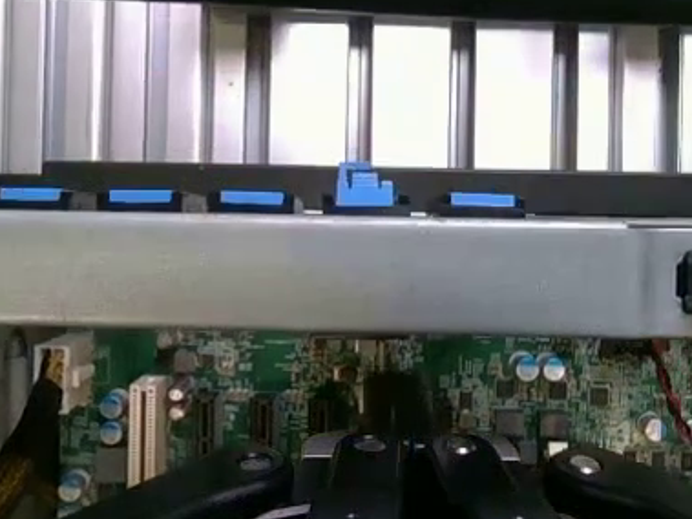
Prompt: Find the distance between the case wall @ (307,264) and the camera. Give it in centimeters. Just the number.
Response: 10.3

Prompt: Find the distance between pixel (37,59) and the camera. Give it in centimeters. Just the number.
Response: 26.9

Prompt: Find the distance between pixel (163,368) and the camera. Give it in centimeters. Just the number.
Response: 26.0

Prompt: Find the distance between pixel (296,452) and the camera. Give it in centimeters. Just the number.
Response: 26.2

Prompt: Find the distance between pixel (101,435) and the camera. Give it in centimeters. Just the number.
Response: 25.4

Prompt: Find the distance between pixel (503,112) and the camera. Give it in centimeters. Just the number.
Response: 27.2

